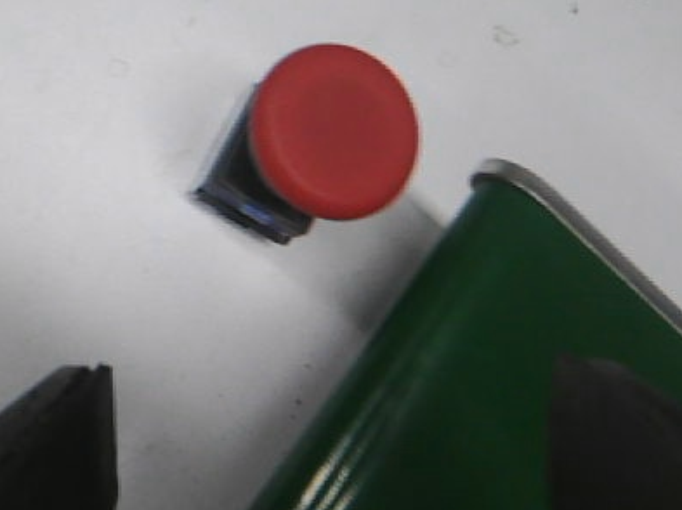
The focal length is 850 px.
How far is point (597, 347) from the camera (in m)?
0.20
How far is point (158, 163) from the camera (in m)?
0.24
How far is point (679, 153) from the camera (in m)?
0.30
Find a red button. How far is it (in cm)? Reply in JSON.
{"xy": [332, 120], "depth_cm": 18.1}
